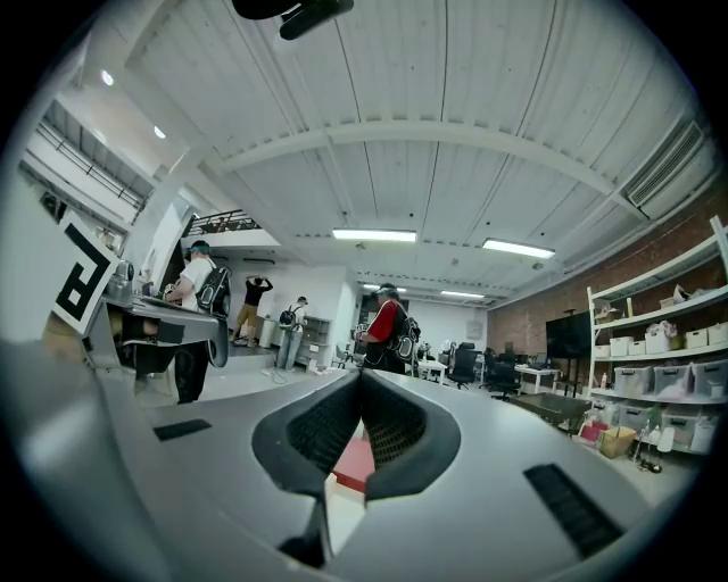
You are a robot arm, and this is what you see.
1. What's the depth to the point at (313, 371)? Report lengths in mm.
3357 millimetres.
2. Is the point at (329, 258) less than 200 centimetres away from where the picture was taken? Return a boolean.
False
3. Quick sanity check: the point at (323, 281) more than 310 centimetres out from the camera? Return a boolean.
True
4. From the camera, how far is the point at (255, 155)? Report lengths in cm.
141.6 centimetres.
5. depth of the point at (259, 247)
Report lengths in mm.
3749 millimetres.
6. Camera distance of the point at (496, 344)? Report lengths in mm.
4349 millimetres.
